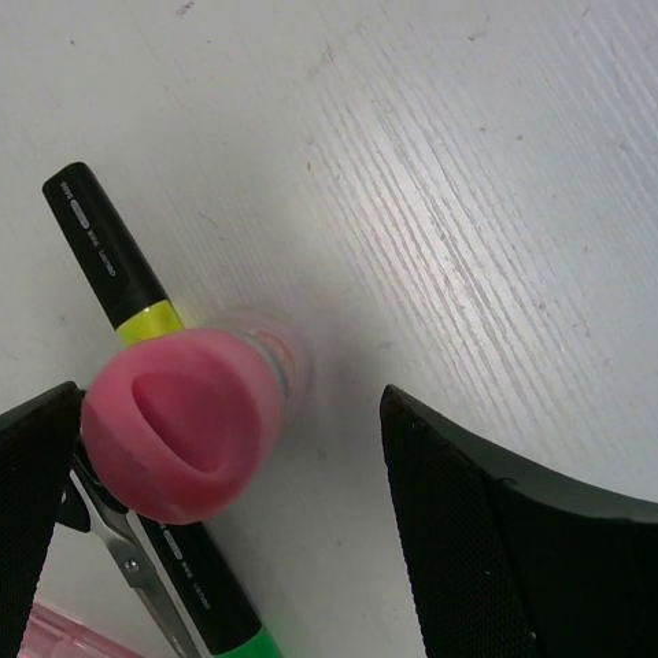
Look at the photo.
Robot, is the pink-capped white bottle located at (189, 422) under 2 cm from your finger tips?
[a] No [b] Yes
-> [a]
